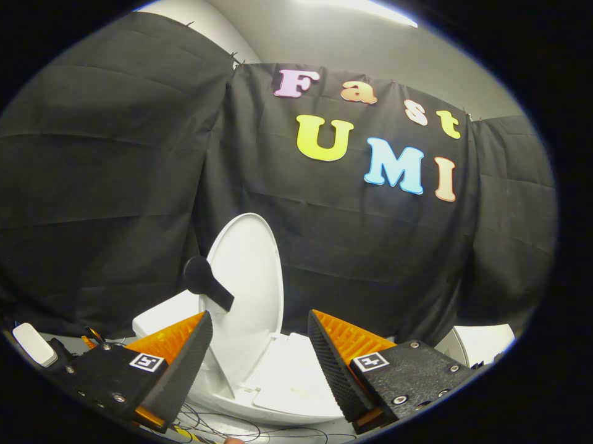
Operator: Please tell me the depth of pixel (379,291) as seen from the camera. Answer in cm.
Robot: 106.1 cm
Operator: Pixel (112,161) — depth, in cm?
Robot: 55.6 cm
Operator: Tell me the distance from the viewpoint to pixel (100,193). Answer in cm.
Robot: 52.7 cm
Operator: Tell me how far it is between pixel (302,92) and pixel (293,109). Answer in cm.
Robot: 21.4 cm
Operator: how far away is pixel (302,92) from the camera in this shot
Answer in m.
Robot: 1.144 m
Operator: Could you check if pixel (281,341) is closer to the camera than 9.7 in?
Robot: no
